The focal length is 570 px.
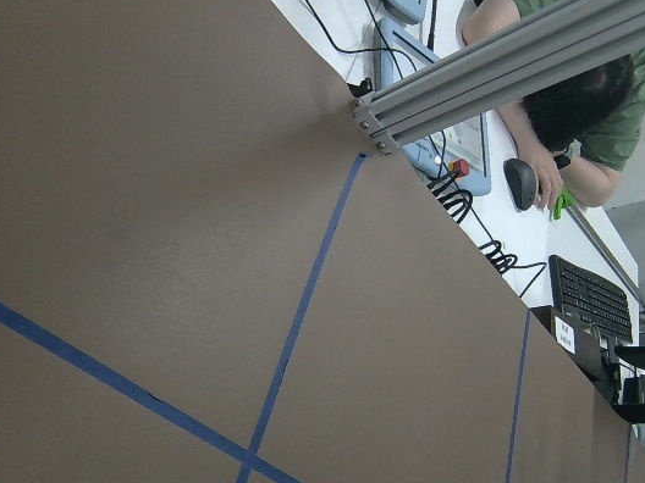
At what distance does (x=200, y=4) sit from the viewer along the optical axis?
0.51m

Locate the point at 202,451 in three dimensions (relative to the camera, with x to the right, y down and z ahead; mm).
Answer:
(-87, 153, 407)

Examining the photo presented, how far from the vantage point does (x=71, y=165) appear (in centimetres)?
38.6

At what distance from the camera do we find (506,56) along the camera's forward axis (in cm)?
52.1

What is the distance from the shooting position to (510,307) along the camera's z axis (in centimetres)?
80.8

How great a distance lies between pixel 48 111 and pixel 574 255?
1.23 metres

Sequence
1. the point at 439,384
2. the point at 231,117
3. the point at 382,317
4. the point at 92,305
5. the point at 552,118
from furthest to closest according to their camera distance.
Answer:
1. the point at 552,118
2. the point at 439,384
3. the point at 382,317
4. the point at 231,117
5. the point at 92,305

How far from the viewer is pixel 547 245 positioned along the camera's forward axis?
1227 mm

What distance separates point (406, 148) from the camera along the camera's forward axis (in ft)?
2.73

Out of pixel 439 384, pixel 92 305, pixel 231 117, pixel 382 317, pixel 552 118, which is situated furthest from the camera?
pixel 552 118

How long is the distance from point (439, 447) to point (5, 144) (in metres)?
0.51

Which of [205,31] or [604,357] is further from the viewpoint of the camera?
[604,357]

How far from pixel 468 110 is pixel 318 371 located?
0.30 meters

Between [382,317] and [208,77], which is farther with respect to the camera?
[382,317]

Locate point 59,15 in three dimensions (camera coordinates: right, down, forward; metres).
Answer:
(-0.186, -0.160, 0.405)

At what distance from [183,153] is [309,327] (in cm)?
18.8

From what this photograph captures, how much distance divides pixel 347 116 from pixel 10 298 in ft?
1.30

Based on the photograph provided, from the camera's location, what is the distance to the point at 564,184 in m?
1.36

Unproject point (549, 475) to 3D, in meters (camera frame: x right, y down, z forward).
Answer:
(0.316, 0.327, 0.783)

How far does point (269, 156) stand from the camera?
1.726 feet

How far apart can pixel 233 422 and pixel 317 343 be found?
0.12 metres

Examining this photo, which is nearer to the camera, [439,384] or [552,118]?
[439,384]

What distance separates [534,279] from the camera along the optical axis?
103.2 centimetres
